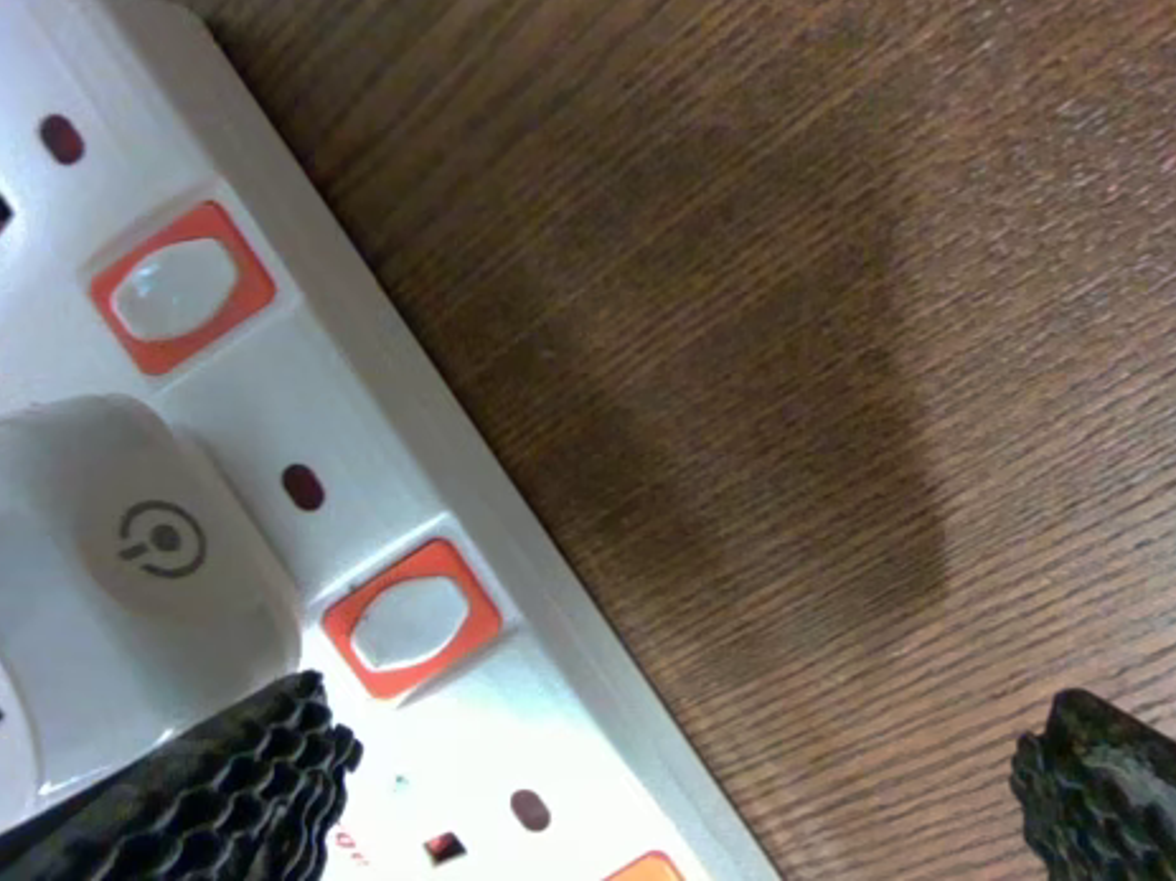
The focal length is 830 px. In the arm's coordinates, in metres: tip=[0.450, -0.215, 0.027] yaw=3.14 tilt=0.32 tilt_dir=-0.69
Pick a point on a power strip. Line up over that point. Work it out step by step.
Power strip: pixel (323, 402)
Spot straight below the gripper: (746, 603)
Gap right in the picture ≈ -0.054 m
Gap up in the picture ≈ 0.033 m
Picture right, in the arm's axes = (cos(yaw), sin(yaw)) = (cos(3.14), sin(3.14)) = (-1.000, 0.002)
Picture up, in the arm's axes = (-sin(yaw), cos(yaw)) = (-0.002, -1.000)
Move = gap right × picture right + gap up × picture up = -0.054 × (-1.000, 0.002) + 0.033 × (-0.002, -1.000) = (0.054, -0.033) m
Goal = tip + move = (0.450, -0.215) + (0.054, -0.033) = (0.504, -0.248) m
Distance to move = √(0.054² + (-0.033)²) = 0.063 m
Lined up to begin with (within 0.02 m)? 0.063 ≥ 0.02, so no
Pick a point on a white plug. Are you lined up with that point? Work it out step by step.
White plug: pixel (95, 564)
Spot straight below the gripper: (746, 603)
Gap right in the picture ≈ -0.059 m
Gap up in the picture ≈ 0.021 m
Picture right, in the arm's axes = (cos(yaw), sin(yaw)) = (cos(3.14), sin(3.14)) = (-1.000, 0.002)
Picture up, in the arm's axes = (-sin(yaw), cos(yaw)) = (-0.002, -1.000)
Move = gap right × picture right + gap up × picture up = -0.059 × (-1.000, 0.002) + 0.021 × (-0.002, -1.000) = (0.059, -0.021) m
Goal = tip + move = (0.450, -0.215) + (0.059, -0.021) = (0.509, -0.236) m
Distance to move = √(0.059² + (-0.021)²) = 0.063 m
Lined up (within 0.02 m)? 0.063 ≥ 0.02, so no
